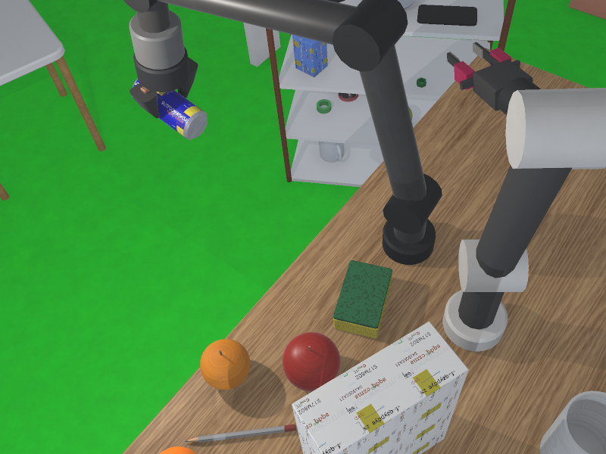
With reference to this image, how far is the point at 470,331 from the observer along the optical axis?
2.736ft

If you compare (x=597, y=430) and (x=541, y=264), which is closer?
(x=597, y=430)

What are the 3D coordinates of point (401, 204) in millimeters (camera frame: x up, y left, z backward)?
(30, -131, -842)

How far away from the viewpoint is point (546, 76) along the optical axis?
1.157 meters

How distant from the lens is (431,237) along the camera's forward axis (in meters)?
0.924

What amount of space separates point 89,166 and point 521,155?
6.822ft

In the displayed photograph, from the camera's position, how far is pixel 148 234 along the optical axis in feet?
6.973

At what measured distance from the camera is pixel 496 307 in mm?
797

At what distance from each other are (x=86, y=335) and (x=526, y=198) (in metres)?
1.640

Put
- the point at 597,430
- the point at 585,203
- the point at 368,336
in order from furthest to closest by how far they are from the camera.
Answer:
the point at 585,203 → the point at 368,336 → the point at 597,430

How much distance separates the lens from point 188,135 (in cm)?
102.7

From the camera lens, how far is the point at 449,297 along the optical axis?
2.967ft

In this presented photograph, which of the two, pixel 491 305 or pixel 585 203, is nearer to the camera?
pixel 491 305

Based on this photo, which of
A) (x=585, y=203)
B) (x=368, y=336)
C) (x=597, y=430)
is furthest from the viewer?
(x=585, y=203)

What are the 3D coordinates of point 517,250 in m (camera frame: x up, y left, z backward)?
(-0.025, -0.223, -0.659)

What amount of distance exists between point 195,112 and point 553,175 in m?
0.635

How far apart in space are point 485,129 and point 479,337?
418 millimetres

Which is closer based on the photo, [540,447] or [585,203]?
[540,447]

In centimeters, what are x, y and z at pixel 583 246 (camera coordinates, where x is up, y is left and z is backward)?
(-2.9, -41.6, -93.9)

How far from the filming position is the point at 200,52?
2669 millimetres

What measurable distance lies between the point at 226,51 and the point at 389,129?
2042 millimetres

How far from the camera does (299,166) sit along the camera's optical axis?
223.9cm

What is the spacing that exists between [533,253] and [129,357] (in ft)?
4.289
